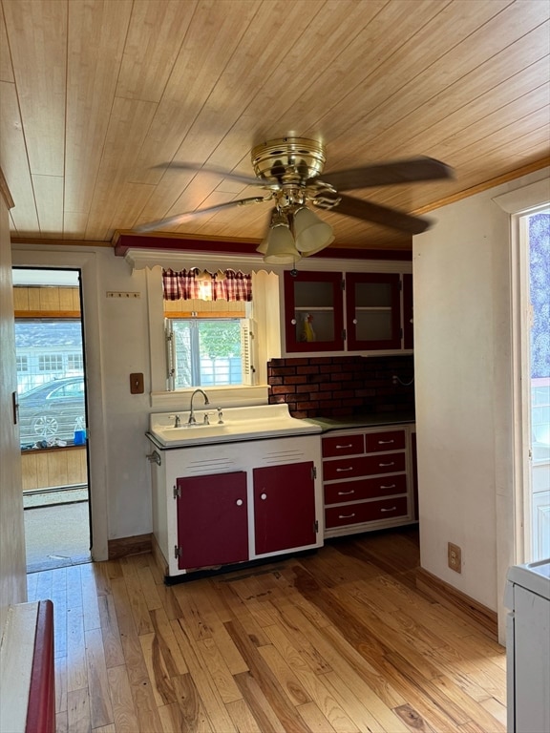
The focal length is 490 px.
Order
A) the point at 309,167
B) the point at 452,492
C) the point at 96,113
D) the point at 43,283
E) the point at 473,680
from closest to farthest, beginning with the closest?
the point at 96,113 → the point at 309,167 → the point at 473,680 → the point at 452,492 → the point at 43,283

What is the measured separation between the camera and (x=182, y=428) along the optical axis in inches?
130

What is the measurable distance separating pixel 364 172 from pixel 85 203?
4.96ft

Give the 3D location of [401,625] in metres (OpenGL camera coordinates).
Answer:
(0.63, -1.30, -2.43)

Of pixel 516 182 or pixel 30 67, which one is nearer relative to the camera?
pixel 30 67

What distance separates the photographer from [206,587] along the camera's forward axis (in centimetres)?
291

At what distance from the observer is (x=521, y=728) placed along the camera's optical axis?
1.12 metres

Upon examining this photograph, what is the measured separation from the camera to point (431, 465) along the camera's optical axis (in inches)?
109

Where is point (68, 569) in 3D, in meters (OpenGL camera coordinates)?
(-1.37, -1.35, -3.23)

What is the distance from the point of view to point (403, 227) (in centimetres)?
193

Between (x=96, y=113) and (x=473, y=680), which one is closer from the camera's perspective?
(x=96, y=113)

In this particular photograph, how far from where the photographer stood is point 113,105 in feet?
4.60

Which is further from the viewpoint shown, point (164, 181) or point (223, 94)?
point (164, 181)

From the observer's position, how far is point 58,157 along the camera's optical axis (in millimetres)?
1783

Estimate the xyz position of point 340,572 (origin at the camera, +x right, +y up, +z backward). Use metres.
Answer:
(0.41, -1.29, -3.04)

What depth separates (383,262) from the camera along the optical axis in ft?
12.5

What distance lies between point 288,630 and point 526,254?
212 centimetres

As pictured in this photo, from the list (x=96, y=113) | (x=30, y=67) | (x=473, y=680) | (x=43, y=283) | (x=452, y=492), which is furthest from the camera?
(x=43, y=283)

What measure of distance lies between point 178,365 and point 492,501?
92.1 inches

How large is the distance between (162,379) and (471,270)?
7.01 ft

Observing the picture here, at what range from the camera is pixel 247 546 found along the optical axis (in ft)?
9.97

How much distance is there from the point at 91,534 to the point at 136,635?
108cm

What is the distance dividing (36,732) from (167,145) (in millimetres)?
1710
